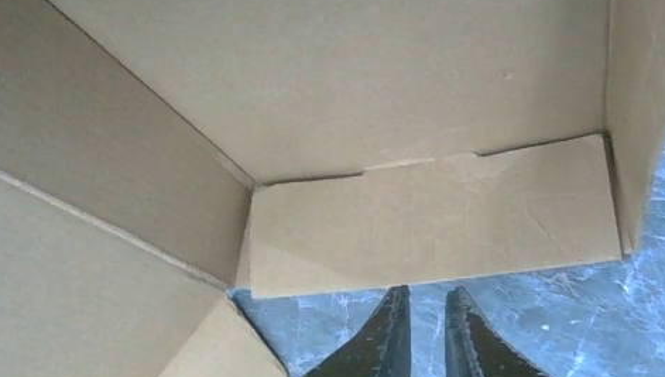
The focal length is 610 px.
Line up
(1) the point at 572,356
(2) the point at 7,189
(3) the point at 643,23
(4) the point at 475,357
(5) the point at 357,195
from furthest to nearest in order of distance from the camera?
(5) the point at 357,195 > (1) the point at 572,356 > (2) the point at 7,189 > (3) the point at 643,23 > (4) the point at 475,357

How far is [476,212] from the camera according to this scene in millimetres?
278

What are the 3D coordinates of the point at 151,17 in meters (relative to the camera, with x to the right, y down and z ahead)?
(-0.057, -0.055, 0.214)

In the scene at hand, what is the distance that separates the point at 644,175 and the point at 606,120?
0.063m

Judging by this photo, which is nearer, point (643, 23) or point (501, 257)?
point (643, 23)

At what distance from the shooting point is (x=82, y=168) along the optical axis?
0.228 metres

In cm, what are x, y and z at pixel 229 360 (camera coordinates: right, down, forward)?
(-4.8, 8.3, 30.0)

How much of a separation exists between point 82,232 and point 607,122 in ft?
0.697

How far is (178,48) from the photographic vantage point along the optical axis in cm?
22.7

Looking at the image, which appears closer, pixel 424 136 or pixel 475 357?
pixel 475 357

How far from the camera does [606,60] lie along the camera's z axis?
0.713 ft

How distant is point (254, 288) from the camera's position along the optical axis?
31.1cm

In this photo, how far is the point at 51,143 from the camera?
0.216 m

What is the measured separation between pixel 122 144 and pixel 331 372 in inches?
6.89

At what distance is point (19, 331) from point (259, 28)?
0.132 metres

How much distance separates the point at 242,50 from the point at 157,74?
0.037 m

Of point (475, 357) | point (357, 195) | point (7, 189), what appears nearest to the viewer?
point (475, 357)

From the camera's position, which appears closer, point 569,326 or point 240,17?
point 240,17

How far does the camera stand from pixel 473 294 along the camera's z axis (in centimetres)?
26.9

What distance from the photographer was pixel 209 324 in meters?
0.314

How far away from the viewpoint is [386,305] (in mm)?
125

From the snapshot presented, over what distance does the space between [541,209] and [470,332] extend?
0.575 ft

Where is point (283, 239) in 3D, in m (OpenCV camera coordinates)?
(-0.023, 0.026, 0.313)
